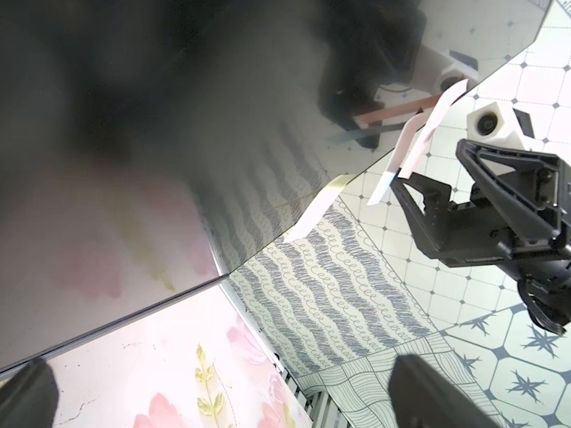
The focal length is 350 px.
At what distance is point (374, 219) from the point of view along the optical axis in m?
0.60

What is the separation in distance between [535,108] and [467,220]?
0.754ft

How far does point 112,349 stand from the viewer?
1.485 ft

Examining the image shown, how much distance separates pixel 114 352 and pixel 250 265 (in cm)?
31.8

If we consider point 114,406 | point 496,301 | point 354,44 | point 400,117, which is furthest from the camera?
point 496,301

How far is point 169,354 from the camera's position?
0.52m

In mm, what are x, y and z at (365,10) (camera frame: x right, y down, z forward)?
(22, -55, 103)

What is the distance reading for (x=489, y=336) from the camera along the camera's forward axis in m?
0.61

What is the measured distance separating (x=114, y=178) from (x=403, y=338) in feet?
2.10

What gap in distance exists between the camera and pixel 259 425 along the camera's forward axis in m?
0.60

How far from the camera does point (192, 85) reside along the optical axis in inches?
3.27

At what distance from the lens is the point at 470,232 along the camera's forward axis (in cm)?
34.1

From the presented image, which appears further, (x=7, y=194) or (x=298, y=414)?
(x=298, y=414)

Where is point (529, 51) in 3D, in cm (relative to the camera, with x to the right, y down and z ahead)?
(28.1, -18.2, 45.8)

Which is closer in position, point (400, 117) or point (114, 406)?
point (400, 117)

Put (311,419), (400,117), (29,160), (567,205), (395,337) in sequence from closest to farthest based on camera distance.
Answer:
(29,160), (400,117), (567,205), (395,337), (311,419)

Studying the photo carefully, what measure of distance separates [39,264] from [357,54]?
0.13 metres

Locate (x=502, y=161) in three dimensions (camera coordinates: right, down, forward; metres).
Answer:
(0.164, -0.040, 0.306)

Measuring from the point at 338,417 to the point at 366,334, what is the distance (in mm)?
184

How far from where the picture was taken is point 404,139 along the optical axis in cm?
27.4

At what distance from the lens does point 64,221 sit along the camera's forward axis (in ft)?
0.33
